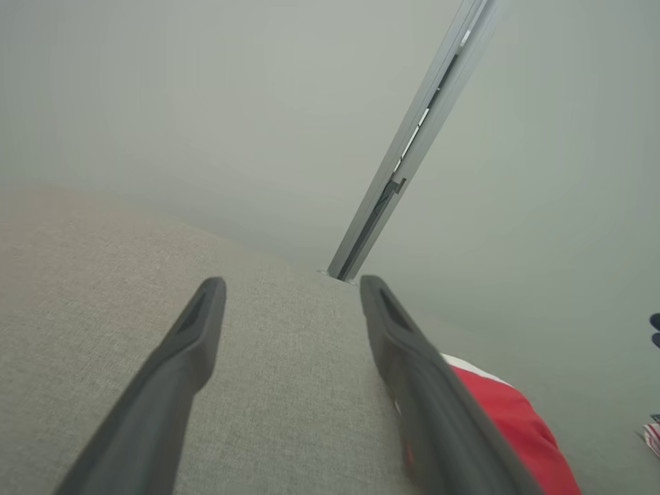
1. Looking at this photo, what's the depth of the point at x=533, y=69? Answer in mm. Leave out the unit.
655
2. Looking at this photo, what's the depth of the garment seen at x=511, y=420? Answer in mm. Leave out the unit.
286
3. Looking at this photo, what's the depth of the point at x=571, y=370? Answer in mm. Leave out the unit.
926
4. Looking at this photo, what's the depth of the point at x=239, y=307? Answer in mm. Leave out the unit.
321
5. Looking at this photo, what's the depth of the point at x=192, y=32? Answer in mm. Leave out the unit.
604
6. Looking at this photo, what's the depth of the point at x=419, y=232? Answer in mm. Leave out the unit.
782
